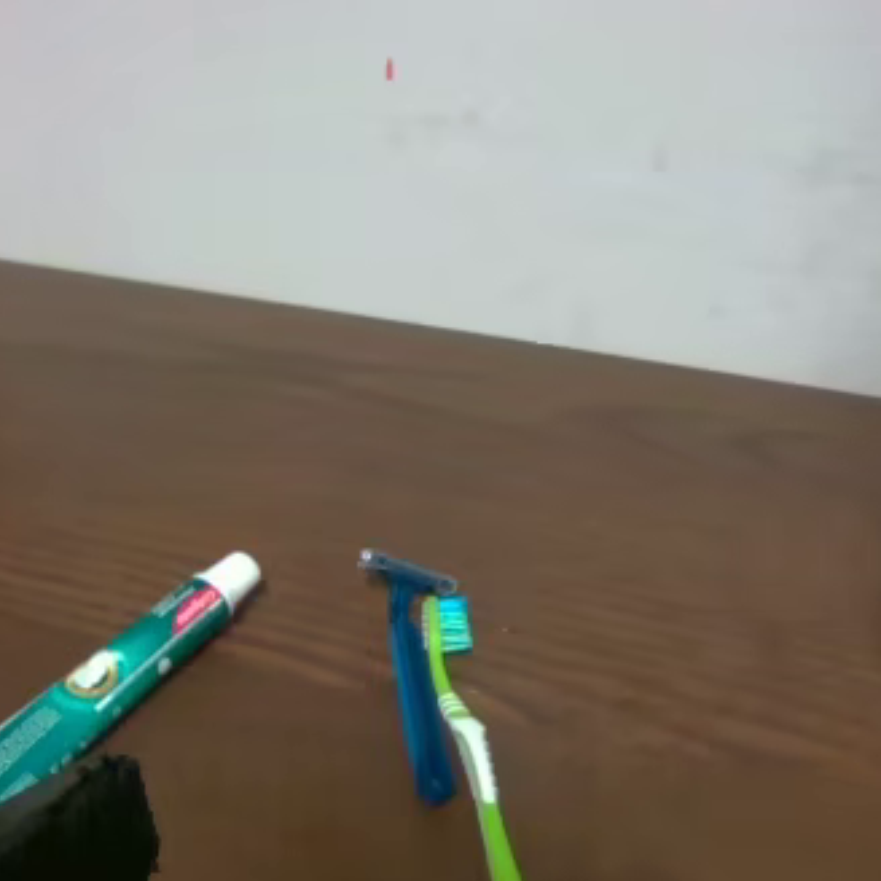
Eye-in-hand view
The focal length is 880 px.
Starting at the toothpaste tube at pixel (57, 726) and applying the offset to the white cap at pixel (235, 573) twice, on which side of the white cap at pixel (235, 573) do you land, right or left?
Right

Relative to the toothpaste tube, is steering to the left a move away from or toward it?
Toward

